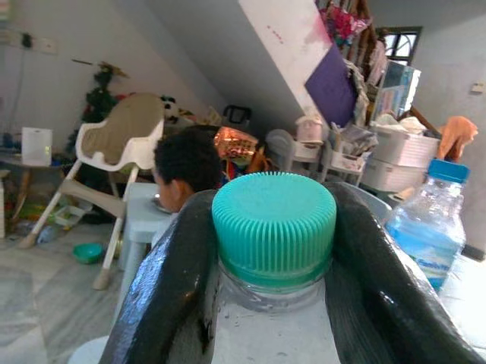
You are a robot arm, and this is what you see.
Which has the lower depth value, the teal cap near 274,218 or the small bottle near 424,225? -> It's the teal cap.
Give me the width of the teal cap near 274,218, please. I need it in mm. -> My estimate is 27 mm.
